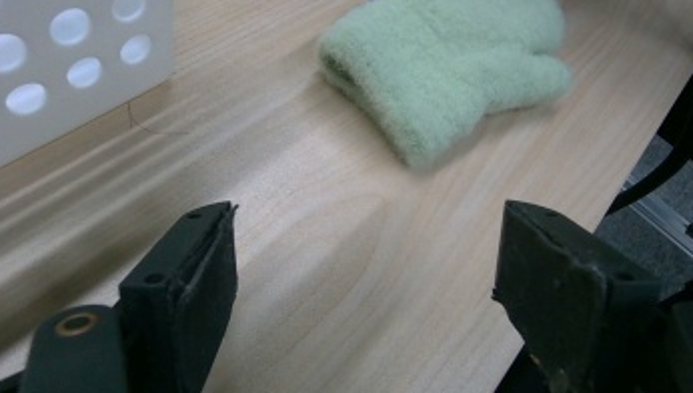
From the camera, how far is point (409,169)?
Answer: 6.1 in
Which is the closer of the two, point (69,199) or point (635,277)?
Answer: point (635,277)
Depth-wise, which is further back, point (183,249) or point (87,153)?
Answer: point (87,153)
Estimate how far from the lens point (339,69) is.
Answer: 6.0 in
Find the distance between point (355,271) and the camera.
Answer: 5.1 in
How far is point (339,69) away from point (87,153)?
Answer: 3.3 in
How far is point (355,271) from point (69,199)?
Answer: 3.3 in
